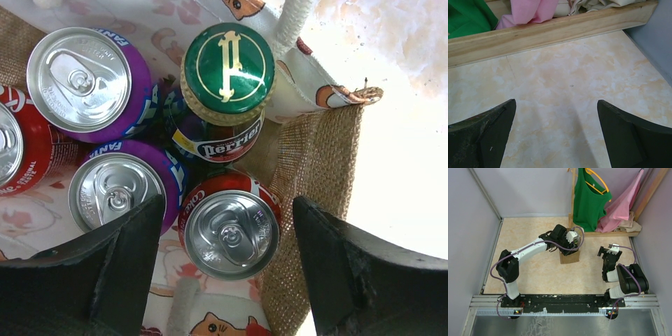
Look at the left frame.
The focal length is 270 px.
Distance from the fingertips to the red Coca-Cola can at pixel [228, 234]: 1.7 centimetres.
